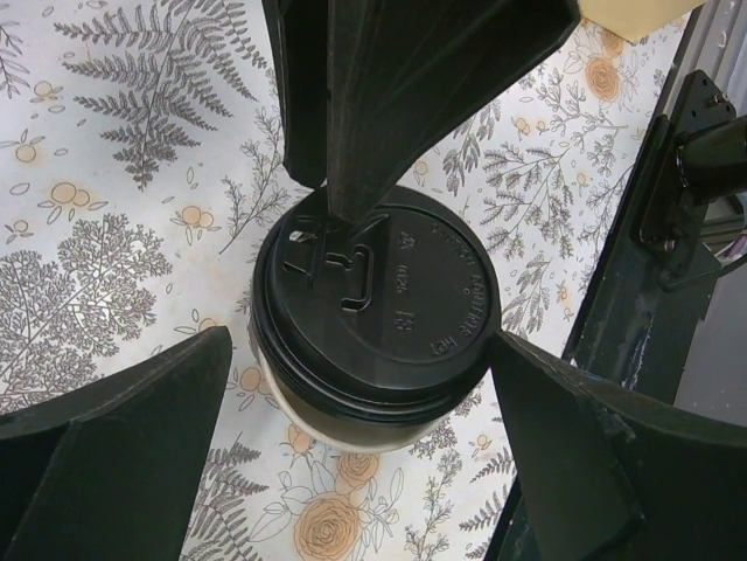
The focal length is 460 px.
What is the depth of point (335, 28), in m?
0.098
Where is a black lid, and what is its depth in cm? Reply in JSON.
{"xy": [377, 316], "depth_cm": 14.5}
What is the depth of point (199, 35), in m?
0.255
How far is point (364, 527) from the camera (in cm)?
27.1
